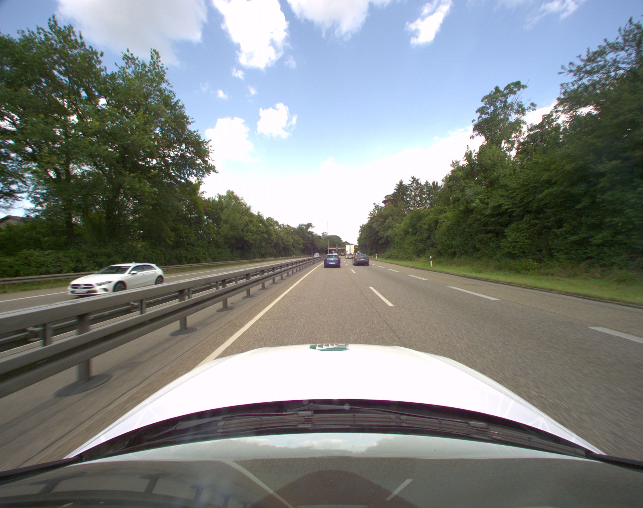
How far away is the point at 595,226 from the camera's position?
35.5ft

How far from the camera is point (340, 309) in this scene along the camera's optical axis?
258 inches

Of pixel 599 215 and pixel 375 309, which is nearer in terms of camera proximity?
pixel 375 309

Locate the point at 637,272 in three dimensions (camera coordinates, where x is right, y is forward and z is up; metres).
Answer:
(11.62, 8.99, -0.75)

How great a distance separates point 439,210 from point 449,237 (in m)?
6.04

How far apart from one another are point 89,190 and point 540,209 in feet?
98.6

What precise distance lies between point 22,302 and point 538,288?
20967mm

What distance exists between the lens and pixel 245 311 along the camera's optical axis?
21.2 ft

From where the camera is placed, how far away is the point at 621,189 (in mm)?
9451

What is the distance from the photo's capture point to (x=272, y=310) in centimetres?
651

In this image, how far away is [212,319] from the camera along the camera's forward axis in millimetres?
5902

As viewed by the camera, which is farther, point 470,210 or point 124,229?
point 124,229

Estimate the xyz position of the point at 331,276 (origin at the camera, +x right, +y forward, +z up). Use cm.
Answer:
(39, 1574, -156)

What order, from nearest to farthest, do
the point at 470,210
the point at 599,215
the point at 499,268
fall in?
the point at 599,215, the point at 499,268, the point at 470,210

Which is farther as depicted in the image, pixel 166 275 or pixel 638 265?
pixel 166 275

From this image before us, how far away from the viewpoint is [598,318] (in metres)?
5.50

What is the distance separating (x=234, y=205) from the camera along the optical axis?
160ft

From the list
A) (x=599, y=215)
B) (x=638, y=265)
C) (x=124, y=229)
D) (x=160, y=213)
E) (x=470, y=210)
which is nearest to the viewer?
(x=638, y=265)

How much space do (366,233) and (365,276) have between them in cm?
4861

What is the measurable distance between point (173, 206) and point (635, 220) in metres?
31.3

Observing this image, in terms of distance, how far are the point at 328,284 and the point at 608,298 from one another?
958 centimetres

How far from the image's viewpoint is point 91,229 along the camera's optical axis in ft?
88.3

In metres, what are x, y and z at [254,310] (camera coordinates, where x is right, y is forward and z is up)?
(-1.92, 6.50, -1.55)
